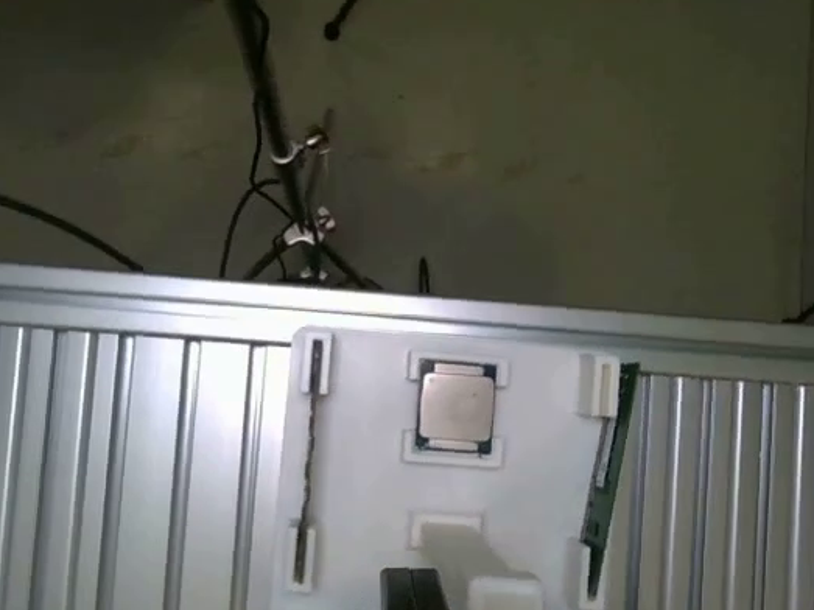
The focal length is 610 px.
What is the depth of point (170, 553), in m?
0.36
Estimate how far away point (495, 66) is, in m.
1.28
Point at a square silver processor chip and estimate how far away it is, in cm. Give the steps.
Position in the image: (455, 391)
Edges: (453, 450), (459, 363)
Apparent size = √((459 − 453)² + (450 − 363)²) = 87 px
Physical size ≈ 5.0 cm
Distance from the camera = focal length × physical size ÷ apparent size = 610 × 5.0 ÷ 87 = 35.1 cm
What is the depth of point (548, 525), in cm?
36.4
